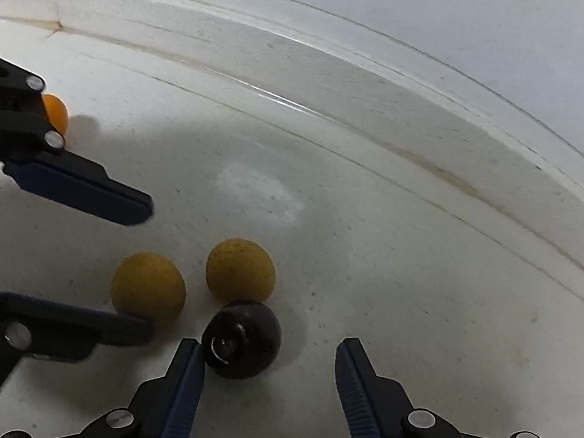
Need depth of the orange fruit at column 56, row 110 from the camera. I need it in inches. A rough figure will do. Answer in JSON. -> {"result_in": 6}
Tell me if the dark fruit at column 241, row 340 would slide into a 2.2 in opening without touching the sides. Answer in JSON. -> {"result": true}
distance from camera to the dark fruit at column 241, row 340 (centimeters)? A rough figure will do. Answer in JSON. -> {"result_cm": 11}
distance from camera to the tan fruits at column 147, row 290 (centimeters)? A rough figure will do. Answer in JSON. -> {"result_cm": 12}
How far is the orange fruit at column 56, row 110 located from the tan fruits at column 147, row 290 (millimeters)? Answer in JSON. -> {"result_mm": 112}
